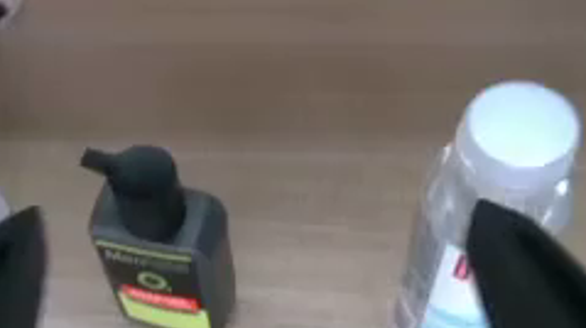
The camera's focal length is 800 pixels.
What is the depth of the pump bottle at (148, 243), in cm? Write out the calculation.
True size ≈ 6.7 cm
Edge pixels: (97, 251), (228, 232)
Size in pixels = √((228 − 97)² + (251 − 232)²) = 132 px
Depth = focal length × true size / size in pixels = 800 × 6.7 / 132 = 40.6 cm
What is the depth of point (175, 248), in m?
0.390
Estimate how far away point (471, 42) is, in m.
0.579
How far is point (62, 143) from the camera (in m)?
0.564
